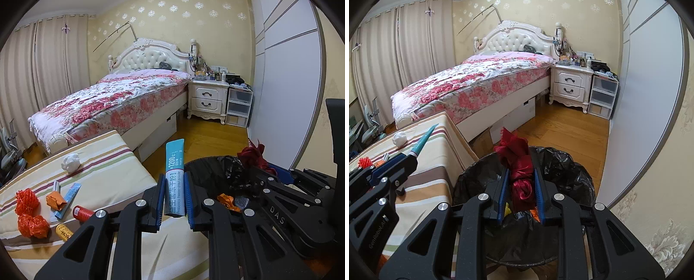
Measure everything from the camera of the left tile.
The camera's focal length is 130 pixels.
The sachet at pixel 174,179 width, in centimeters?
1.6 centimetres
